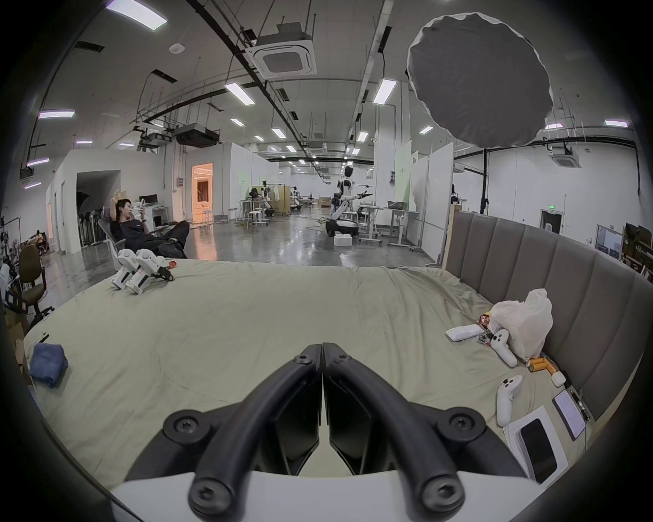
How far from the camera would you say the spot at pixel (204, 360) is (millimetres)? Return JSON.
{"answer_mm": 357}
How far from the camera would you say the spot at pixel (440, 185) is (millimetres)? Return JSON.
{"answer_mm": 2382}
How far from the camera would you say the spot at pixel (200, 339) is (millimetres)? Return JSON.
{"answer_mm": 421}
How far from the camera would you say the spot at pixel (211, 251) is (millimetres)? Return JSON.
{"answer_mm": 3132}
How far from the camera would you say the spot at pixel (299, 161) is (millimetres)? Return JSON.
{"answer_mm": 6765}
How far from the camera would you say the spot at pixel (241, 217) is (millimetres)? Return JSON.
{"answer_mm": 6308}
